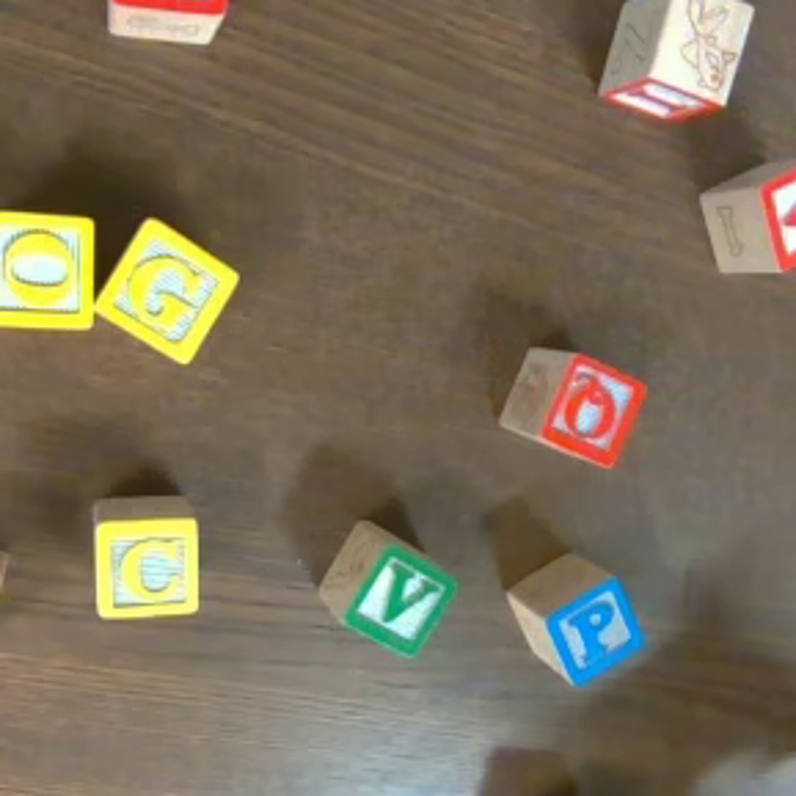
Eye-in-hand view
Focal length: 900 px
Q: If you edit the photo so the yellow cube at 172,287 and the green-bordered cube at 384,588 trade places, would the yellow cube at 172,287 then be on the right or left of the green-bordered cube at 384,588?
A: Right.
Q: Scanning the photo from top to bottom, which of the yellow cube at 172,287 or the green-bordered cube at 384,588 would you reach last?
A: The green-bordered cube.
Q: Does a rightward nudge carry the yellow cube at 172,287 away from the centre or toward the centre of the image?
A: Toward the centre.
